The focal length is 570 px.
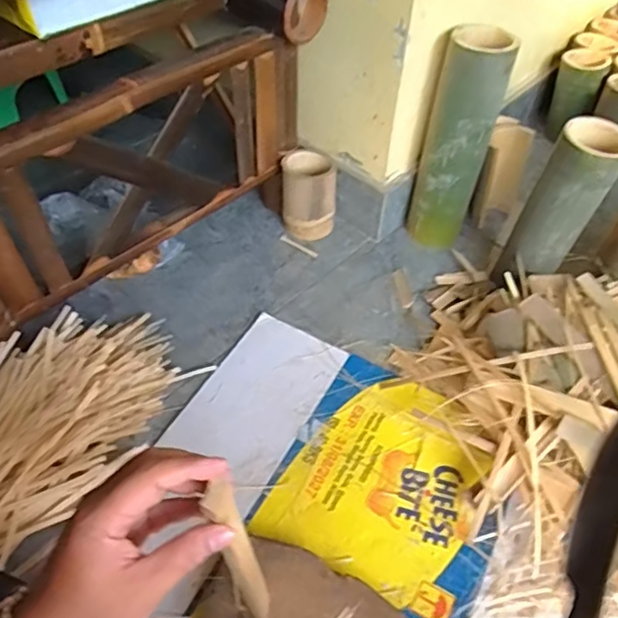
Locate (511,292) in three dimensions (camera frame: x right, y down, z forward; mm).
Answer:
(271, -22, 767)

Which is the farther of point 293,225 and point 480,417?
point 293,225

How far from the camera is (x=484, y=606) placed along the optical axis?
59.7 centimetres

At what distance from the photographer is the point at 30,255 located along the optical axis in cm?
67.7

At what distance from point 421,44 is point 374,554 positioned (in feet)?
2.107

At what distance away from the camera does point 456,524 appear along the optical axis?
2.147 ft

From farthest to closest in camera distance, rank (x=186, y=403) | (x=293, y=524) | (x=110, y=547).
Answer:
(x=186, y=403), (x=293, y=524), (x=110, y=547)

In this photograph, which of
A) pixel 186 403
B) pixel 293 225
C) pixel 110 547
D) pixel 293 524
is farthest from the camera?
pixel 293 225

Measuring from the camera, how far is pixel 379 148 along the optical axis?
0.876 meters

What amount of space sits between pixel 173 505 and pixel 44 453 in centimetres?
30.2

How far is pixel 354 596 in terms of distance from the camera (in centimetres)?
57.6

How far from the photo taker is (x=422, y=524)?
0.653 meters

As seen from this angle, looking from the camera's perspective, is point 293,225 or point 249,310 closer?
point 249,310

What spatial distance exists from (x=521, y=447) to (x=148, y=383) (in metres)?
0.466

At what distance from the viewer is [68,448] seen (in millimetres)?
646

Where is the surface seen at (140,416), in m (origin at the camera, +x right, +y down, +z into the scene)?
(-0.210, 0.134, 0.716)

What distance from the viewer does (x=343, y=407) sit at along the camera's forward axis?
752 millimetres

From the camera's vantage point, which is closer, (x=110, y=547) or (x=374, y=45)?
(x=110, y=547)

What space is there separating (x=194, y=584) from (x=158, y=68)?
1.950 feet

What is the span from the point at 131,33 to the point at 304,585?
26.40 inches

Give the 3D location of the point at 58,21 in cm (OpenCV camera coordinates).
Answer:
(-26.9, -30.8, 61.5)

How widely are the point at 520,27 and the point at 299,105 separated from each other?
0.535 metres

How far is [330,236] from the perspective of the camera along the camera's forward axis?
3.200ft
